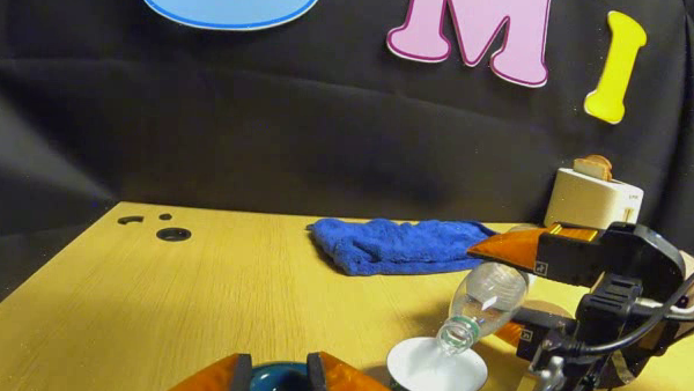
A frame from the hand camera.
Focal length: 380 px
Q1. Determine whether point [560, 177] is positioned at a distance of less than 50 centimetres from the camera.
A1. No.

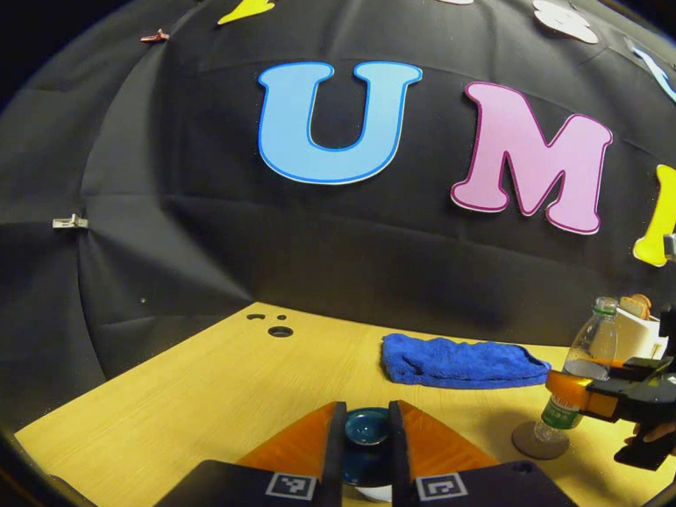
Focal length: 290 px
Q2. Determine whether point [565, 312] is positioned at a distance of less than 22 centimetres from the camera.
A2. No.

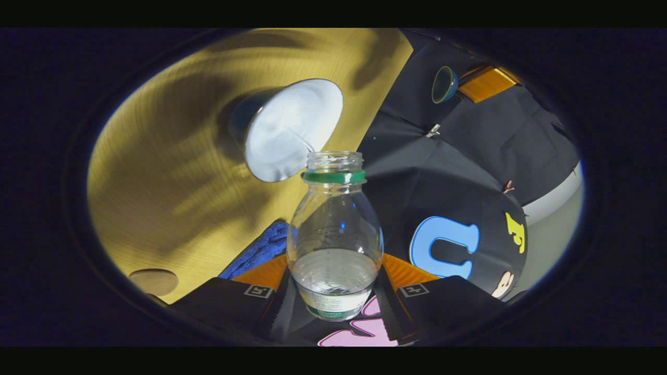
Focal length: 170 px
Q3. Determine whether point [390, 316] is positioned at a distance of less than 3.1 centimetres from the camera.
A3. No.

